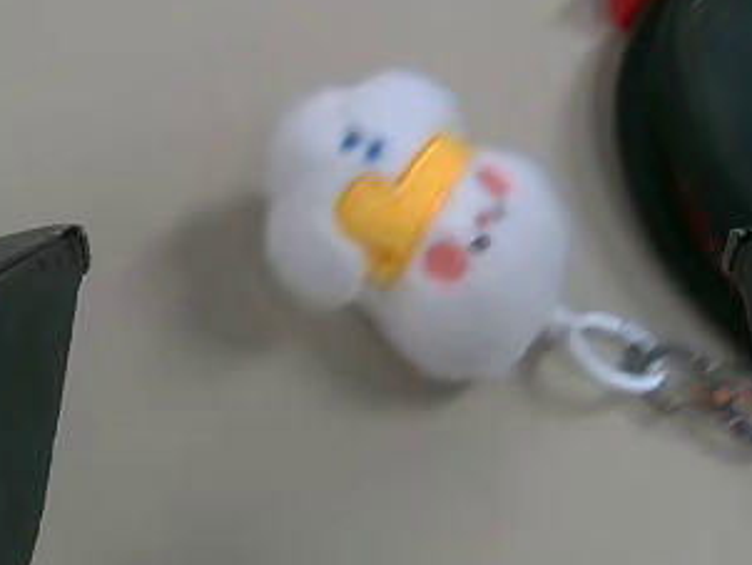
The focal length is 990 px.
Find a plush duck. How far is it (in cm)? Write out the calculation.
Location: (414, 220)
Edges: (394, 342), (540, 169)
Size in the image = √((540 - 394)² + (342 - 169)²) = 226 px
Physical size ≈ 4.5 cm
Depth = focal length × physical size / size in the image = 990 × 4.5 / 226 = 19.7 cm
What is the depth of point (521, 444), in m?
0.19
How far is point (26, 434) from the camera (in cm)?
8.3
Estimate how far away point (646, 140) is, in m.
0.22
